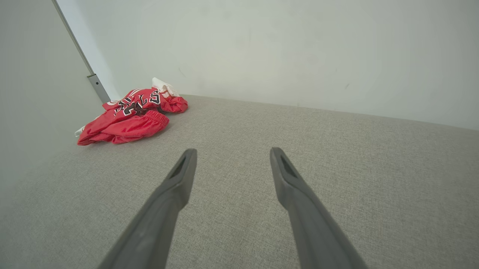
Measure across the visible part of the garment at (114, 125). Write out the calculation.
True size ≈ 22.9 cm
Edges: (78, 144), (177, 94)
Size in the image = √((177 - 78)² + (144 - 94)²) = 111 px
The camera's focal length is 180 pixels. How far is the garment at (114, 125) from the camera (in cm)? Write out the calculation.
Distance from the camera = focal length · true size / size in the image = 180 · 22.9 / 111 = 37.1 cm
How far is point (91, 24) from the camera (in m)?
0.814
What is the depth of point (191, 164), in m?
0.099
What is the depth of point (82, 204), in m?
0.256
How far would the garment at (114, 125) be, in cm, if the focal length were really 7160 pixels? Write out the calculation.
Distance from the camera = focal length · true size / size in the image = 7160 · 22.9 / 111 = 1477.2 cm
